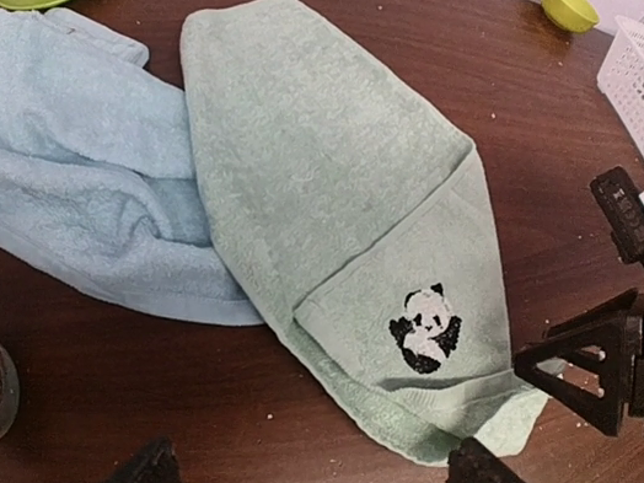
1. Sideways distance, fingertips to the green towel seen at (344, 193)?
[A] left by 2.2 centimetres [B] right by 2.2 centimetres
[B]
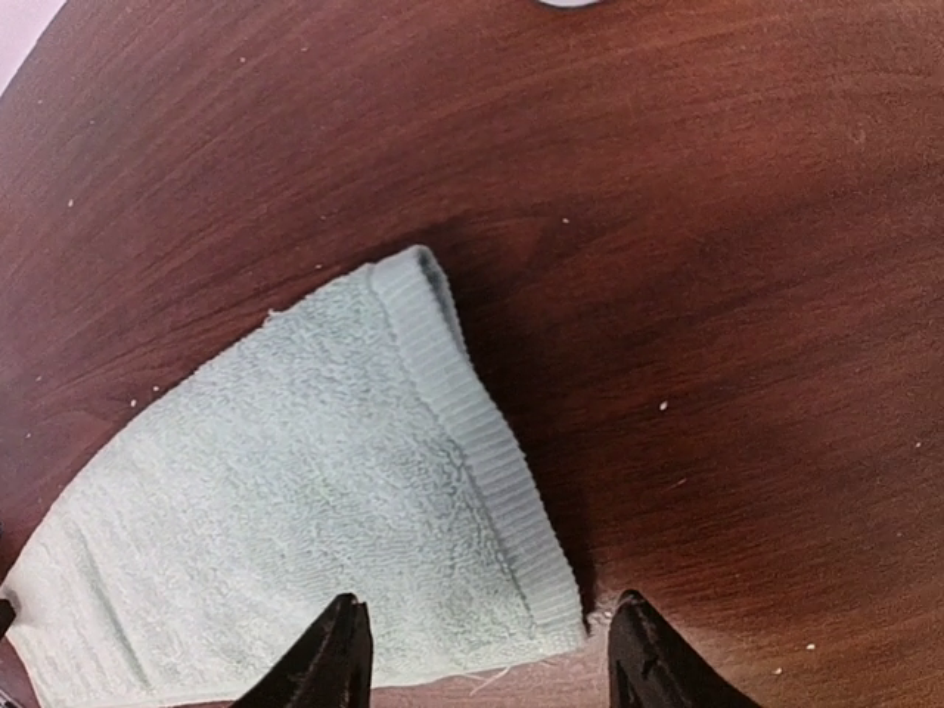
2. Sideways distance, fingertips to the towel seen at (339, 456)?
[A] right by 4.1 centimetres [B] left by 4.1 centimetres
[B]
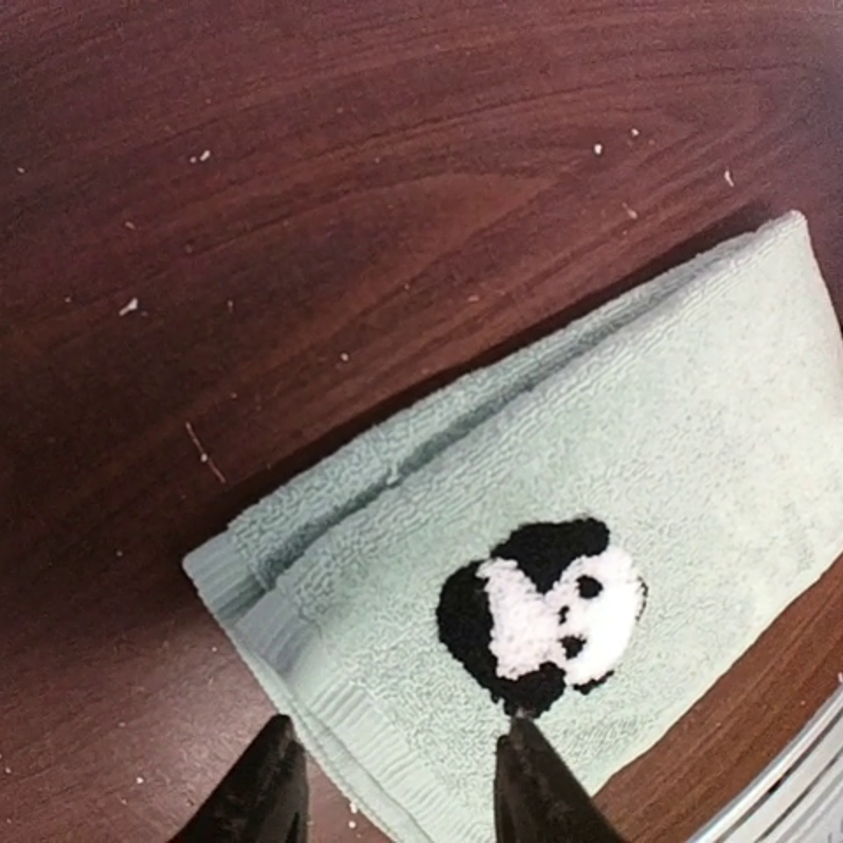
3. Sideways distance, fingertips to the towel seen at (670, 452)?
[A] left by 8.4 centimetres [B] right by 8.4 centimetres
[B]
